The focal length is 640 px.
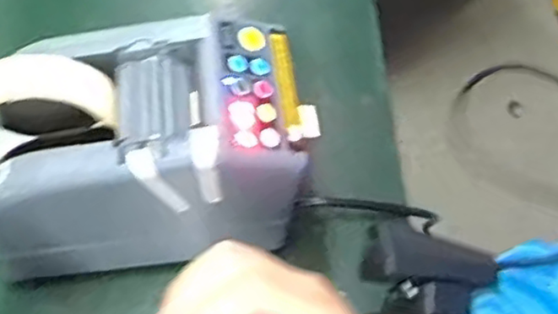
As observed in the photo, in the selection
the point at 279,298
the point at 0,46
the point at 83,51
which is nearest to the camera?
the point at 279,298

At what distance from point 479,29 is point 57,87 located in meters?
1.127

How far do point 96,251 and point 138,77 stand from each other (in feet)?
0.406

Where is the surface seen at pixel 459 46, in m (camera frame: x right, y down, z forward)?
(0.372, -0.229, 1.321)

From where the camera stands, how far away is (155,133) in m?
0.365

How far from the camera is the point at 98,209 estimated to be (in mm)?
392

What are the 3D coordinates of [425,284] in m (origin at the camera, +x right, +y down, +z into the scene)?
(0.075, 0.065, 0.332)

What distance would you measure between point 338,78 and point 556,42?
1011 mm

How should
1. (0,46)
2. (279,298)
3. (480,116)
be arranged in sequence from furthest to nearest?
(480,116)
(0,46)
(279,298)

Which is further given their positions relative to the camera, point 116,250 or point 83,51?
point 116,250

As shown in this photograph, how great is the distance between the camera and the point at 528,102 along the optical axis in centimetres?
133.5

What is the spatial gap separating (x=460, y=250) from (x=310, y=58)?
254mm

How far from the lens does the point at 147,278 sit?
1.545 ft

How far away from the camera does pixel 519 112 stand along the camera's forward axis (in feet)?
4.393

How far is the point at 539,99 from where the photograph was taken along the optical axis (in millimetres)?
1331

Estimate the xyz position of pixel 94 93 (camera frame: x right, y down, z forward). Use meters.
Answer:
(-0.106, -0.037, 0.367)

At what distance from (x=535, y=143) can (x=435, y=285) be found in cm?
110.4

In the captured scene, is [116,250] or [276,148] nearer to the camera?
[276,148]

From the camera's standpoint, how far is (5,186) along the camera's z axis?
0.372 meters

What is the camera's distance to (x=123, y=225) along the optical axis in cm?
41.1

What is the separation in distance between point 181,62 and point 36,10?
265 millimetres

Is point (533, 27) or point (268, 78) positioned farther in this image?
point (533, 27)

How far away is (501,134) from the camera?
52.99 inches
